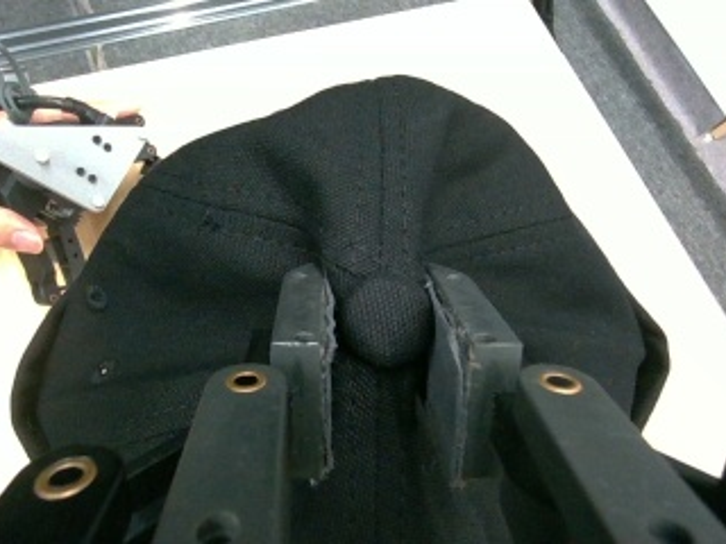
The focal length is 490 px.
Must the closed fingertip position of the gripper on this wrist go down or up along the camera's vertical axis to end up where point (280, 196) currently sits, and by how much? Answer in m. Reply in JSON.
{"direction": "up", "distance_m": 0.026}

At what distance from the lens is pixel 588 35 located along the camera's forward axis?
1.41 meters

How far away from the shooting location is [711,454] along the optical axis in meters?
0.41

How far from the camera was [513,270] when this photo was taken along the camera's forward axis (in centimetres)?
12.9

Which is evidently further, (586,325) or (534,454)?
(586,325)

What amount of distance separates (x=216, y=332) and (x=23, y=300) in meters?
0.31

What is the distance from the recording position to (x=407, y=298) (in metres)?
0.10

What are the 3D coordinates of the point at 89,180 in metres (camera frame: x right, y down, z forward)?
(-0.152, -0.051, 0.263)

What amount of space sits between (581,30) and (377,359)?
160.1 centimetres

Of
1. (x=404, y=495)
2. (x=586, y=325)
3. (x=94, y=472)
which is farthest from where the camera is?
(x=586, y=325)

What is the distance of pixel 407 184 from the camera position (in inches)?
4.60

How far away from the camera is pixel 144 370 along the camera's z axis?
127 mm

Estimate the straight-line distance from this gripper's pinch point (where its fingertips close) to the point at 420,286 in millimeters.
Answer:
16

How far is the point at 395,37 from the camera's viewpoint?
0.49 m

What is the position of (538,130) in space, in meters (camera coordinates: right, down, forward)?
(0.169, -0.137, 0.488)

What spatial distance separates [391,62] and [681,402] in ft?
1.29

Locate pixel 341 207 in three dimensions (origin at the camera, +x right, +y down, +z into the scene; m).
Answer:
(-0.005, -0.014, 0.109)

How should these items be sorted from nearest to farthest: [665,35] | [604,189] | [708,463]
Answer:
[708,463], [604,189], [665,35]

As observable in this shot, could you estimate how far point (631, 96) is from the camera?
4.459 feet

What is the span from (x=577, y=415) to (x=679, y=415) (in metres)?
0.43

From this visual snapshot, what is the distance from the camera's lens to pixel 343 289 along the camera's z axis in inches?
3.89

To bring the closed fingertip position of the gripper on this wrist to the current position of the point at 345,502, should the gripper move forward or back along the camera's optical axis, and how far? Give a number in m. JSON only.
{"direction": "back", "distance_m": 0.020}

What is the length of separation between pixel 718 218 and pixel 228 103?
51.49 inches

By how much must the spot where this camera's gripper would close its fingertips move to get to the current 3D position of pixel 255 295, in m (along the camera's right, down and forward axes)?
(-0.029, 0.000, 0.011)

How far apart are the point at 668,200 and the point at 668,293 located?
973 millimetres

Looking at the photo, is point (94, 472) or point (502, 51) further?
point (502, 51)

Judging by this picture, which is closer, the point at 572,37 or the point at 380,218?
the point at 380,218
